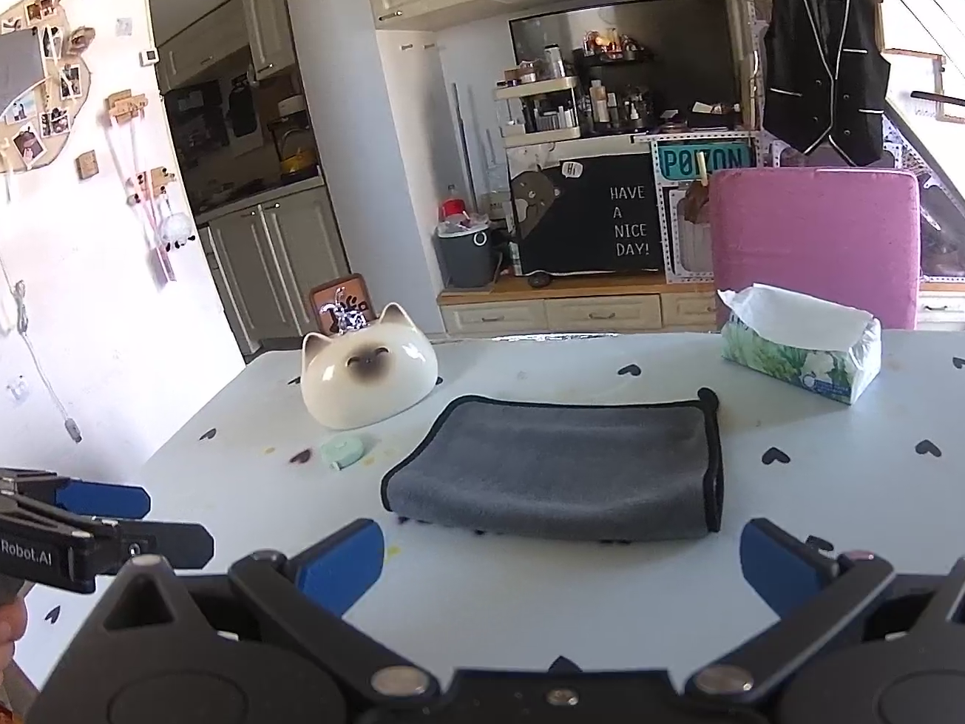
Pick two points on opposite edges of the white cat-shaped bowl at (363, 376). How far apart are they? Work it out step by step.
True size ~ 10.9 cm
Edge pixels: (352, 331), (385, 418)
Size in pixels = sqrt((385 - 352)**2 + (418 - 331)**2) = 93 px
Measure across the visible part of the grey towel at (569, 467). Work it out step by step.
True size ~ 29.3 cm
Edge pixels: (387, 473), (721, 463)
Size in pixels = sqrt((721 - 387)**2 + (473 - 463)**2) = 334 px
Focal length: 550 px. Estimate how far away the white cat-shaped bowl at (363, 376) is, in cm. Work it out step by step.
Distance from the camera = focal length * true size / size in pixels = 550 * 10.9 / 93 = 64.5 cm
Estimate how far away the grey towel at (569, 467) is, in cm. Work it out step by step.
Distance from the camera = focal length * true size / size in pixels = 550 * 29.3 / 334 = 48.2 cm
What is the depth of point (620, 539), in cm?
42.1
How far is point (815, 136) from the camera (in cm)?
159.5
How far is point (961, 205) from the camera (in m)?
1.600
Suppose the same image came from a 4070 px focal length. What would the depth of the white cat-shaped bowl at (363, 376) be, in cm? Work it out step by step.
Distance from the camera = focal length * true size / size in pixels = 4070 * 10.9 / 93 = 477.0 cm
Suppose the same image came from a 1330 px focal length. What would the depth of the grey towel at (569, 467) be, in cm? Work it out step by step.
Distance from the camera = focal length * true size / size in pixels = 1330 * 29.3 / 334 = 116.7 cm
